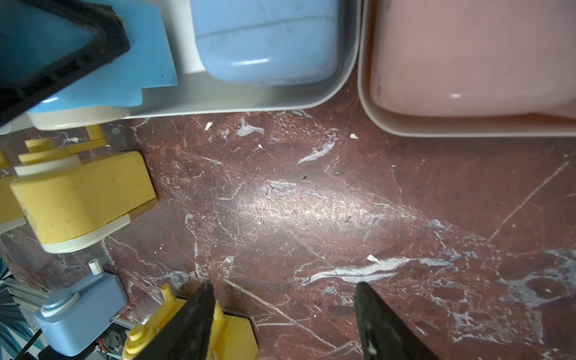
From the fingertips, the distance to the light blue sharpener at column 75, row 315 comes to 34.4 cm.
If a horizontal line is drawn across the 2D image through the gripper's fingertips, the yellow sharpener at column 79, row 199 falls above it.
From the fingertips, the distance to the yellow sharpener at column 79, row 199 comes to 18.3 cm.
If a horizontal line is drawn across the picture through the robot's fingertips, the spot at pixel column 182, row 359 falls below it.
